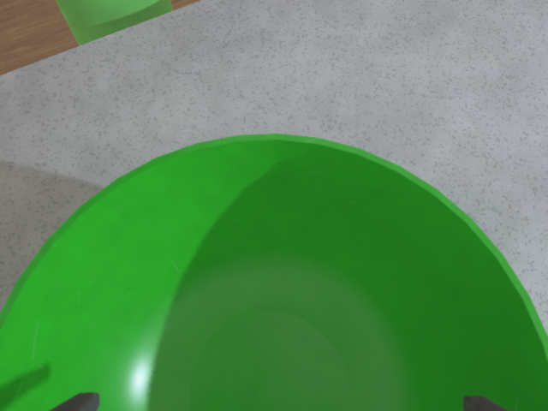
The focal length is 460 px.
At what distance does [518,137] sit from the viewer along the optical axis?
297 millimetres

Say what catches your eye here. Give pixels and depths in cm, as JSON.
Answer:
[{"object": "bowl", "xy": [271, 292], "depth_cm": 24.8}]

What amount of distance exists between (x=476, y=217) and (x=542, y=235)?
0.039 m

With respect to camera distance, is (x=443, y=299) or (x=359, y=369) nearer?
(x=443, y=299)

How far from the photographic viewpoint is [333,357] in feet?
0.786

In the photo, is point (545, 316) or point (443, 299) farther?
point (545, 316)

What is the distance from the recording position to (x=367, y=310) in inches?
9.33

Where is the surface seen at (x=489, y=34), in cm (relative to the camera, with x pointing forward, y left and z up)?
(32.9, -15.3, 12.2)

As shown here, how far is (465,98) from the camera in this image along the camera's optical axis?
12.12 inches

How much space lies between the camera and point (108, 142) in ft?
0.950

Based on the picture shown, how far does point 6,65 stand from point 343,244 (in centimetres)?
118.6

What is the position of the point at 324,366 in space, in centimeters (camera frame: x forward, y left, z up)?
(23.8, -2.6, -8.3)

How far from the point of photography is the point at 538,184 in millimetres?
285

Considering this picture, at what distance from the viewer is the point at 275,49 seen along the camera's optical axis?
12.61 inches

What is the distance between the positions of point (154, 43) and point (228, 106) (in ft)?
0.242

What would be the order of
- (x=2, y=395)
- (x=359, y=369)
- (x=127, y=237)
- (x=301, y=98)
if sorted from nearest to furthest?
(x=2, y=395) < (x=127, y=237) < (x=359, y=369) < (x=301, y=98)

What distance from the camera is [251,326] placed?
245 millimetres

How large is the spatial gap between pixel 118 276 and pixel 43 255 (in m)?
0.046
